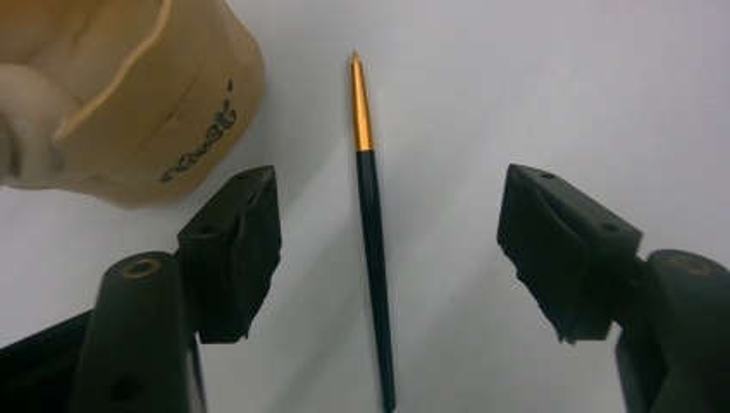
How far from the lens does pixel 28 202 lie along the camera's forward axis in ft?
0.491

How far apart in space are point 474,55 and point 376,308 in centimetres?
11.2

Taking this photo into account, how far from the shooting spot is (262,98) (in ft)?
0.501

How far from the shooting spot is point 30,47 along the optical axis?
12.3 centimetres

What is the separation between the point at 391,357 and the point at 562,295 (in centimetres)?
8.9

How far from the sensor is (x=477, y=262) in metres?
0.154

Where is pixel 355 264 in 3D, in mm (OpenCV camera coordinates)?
(-4, 23, 153)

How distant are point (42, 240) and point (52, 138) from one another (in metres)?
0.104

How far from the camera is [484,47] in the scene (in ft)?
0.508

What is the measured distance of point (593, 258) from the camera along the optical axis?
0.073m

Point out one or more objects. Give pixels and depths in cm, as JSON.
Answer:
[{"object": "cup", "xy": [145, 104], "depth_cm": 8.6}, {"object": "pen", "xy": [371, 233], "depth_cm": 15.1}]

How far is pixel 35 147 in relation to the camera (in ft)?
0.237

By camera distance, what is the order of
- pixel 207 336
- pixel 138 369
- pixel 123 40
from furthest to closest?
pixel 123 40 > pixel 207 336 > pixel 138 369

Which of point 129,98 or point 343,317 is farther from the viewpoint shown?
point 343,317

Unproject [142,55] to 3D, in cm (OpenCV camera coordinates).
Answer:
(-4.7, -3.2, 7.8)

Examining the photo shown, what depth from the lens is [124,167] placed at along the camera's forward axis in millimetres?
98

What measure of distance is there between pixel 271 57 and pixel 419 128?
0.067 metres

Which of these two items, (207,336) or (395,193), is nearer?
(207,336)
